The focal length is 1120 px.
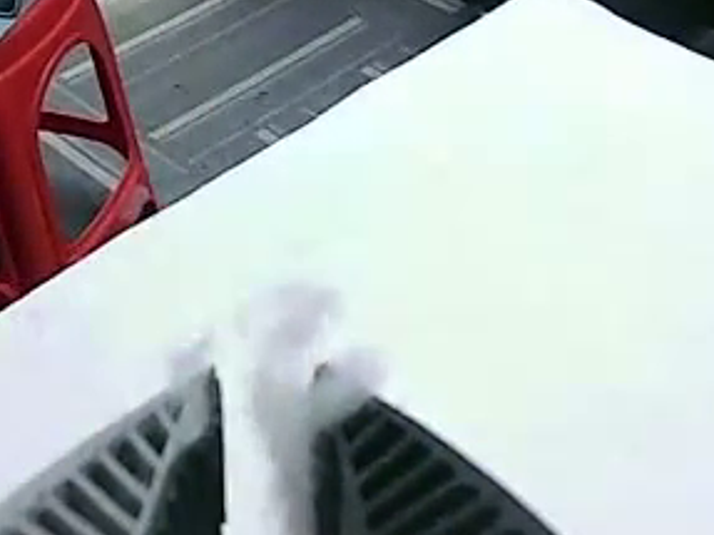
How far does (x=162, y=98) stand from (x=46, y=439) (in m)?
1.50

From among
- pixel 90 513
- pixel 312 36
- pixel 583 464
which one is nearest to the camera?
pixel 90 513

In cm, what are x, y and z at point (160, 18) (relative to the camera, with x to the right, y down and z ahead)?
(-36.8, -46.7, 206.4)

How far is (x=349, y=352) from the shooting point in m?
0.47

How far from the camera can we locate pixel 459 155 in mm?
567

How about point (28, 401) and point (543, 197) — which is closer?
point (28, 401)

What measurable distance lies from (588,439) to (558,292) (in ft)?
0.25

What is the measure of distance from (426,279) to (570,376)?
0.08 metres

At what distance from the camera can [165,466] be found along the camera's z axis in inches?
4.45

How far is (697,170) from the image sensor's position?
0.56m

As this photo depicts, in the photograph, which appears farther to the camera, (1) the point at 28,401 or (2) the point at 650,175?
(2) the point at 650,175

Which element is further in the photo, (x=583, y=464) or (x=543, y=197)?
(x=543, y=197)

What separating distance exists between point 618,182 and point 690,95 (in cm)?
8.6

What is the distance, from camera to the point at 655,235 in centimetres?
52.5

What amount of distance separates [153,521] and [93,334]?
0.39 meters

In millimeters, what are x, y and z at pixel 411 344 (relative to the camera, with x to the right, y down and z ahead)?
(23, 32, 478)

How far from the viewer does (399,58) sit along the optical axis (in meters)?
1.97

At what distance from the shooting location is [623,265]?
0.51m

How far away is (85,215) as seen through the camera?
1620 millimetres

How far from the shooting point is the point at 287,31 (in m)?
2.03

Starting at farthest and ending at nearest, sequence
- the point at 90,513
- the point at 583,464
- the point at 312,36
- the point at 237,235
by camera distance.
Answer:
the point at 312,36 > the point at 237,235 > the point at 583,464 > the point at 90,513

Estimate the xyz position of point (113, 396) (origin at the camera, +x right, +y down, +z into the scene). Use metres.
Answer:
(-0.099, 0.053, 0.457)

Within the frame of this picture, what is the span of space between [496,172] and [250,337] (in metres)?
0.16
